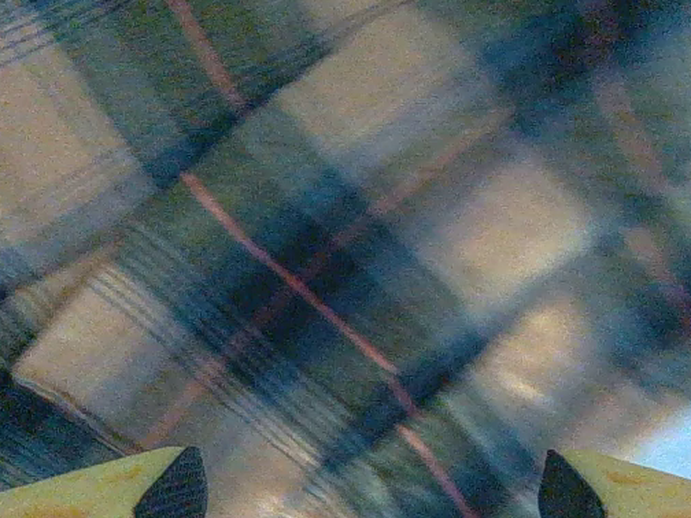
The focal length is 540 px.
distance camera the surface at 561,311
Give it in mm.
223mm
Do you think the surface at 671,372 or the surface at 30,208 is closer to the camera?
The surface at 30,208
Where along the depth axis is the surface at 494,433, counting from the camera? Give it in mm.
222mm
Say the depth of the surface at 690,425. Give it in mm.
249mm
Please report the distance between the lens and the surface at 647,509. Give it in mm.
65mm
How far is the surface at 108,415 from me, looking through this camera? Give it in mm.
182mm
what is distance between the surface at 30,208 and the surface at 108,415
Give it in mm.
72mm
